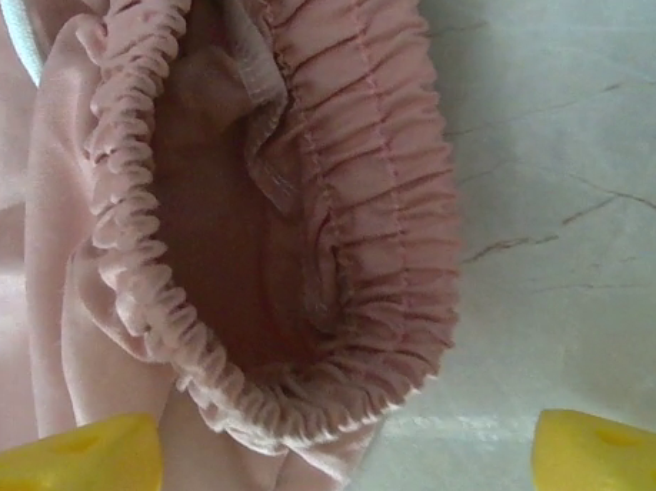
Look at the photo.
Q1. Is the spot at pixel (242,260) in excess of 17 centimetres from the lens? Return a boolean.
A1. false

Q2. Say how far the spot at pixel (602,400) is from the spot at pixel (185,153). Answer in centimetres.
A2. It comes to 8.8 centimetres.

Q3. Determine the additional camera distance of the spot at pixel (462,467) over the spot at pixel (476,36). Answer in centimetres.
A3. by 2.4 centimetres

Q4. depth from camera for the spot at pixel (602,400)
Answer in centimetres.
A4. The depth is 10.1 centimetres.

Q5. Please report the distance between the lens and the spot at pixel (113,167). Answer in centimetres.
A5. Its depth is about 8.3 centimetres.

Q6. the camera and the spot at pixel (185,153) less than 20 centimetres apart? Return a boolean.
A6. true

